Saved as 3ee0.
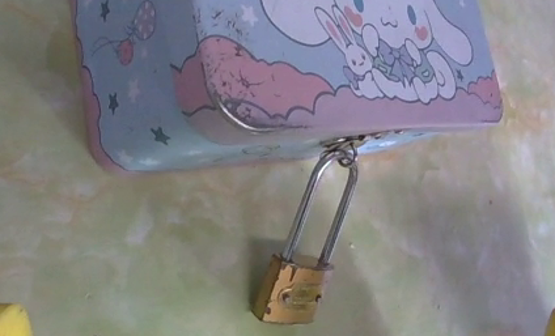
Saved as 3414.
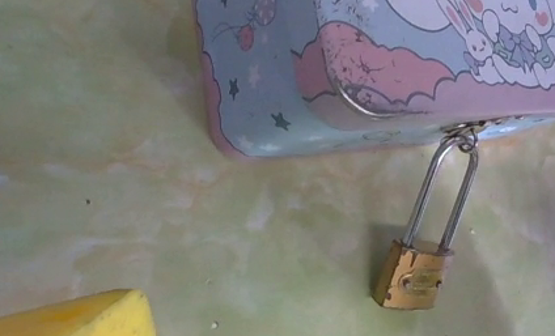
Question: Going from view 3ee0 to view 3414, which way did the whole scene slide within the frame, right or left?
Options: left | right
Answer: right

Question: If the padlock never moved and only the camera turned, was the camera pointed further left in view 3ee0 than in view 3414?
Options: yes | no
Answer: no

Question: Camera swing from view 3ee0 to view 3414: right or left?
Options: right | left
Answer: left

